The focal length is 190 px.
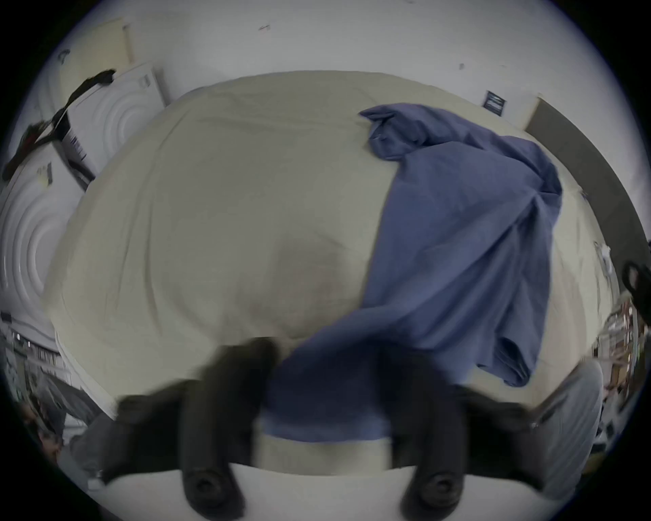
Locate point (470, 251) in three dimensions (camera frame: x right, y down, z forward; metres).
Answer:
(0.104, -0.007, 0.113)

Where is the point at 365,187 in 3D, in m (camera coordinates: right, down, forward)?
(0.035, -0.065, 0.159)

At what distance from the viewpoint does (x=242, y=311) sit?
4.43 inches

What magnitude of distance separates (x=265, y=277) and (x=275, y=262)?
1.2cm

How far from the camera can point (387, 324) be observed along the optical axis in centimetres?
9.8

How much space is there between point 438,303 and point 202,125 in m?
0.432

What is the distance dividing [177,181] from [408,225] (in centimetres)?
25.7

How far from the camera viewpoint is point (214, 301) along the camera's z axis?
114 millimetres

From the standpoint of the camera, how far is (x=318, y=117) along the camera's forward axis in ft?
0.741

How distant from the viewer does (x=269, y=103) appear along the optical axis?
26.8 cm

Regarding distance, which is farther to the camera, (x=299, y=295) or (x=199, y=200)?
(x=199, y=200)

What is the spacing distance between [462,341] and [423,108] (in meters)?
0.265

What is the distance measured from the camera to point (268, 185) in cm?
16.2

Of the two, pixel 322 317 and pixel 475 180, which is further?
pixel 475 180

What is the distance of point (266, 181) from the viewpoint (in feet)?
0.537

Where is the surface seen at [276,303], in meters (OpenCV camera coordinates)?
(-0.031, 0.026, 0.115)

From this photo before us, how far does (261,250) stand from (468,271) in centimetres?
15.0

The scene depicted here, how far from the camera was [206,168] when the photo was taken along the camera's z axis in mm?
181

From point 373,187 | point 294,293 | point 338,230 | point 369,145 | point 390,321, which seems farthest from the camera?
point 369,145

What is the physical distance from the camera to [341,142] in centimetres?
19.2

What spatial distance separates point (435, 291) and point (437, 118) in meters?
0.223

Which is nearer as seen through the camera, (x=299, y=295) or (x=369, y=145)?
(x=299, y=295)

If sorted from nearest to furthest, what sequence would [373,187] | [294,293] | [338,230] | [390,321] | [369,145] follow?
[390,321] → [294,293] → [338,230] → [373,187] → [369,145]
